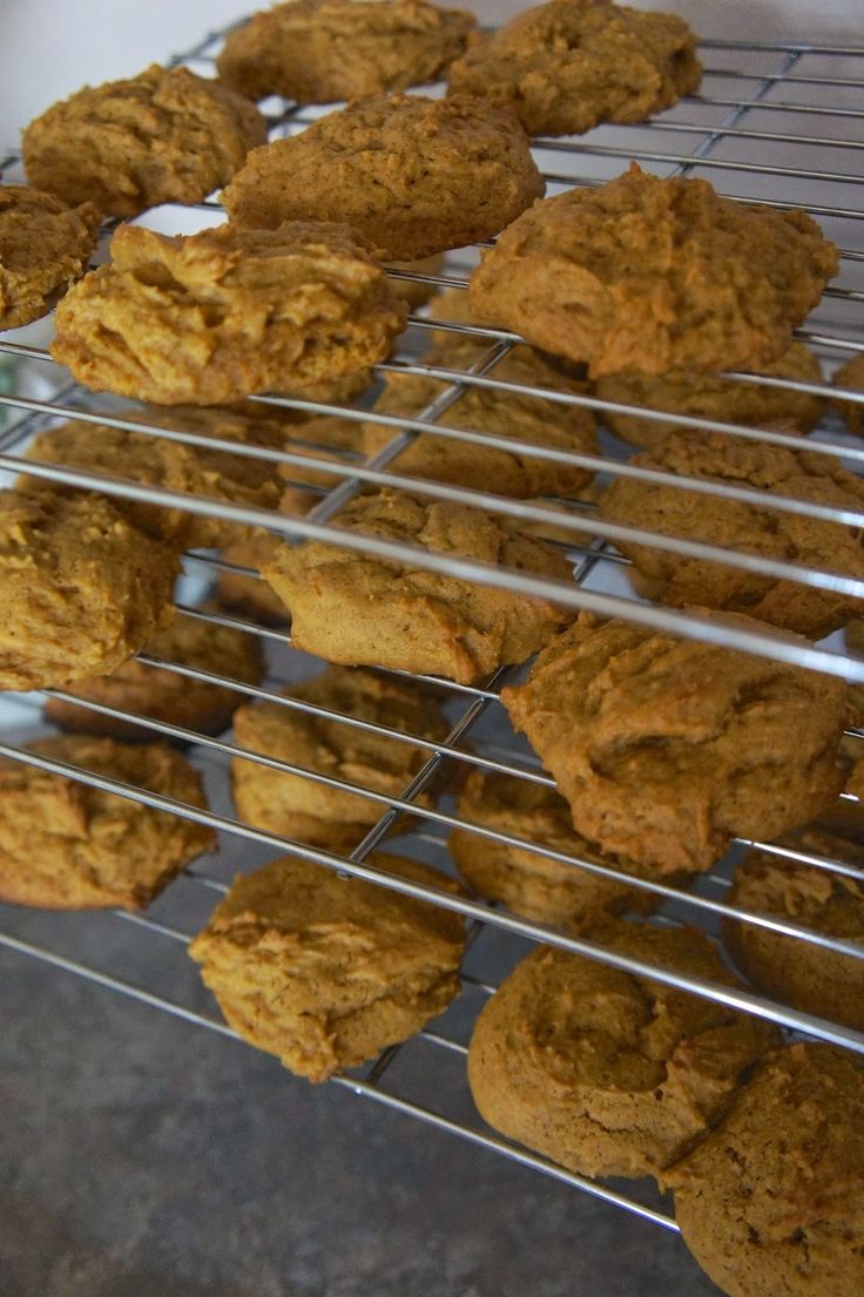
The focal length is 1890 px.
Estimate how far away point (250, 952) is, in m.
0.385
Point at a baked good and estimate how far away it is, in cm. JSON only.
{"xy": [654, 276], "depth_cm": 33.7}
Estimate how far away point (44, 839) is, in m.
0.429
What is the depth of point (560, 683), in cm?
34.4
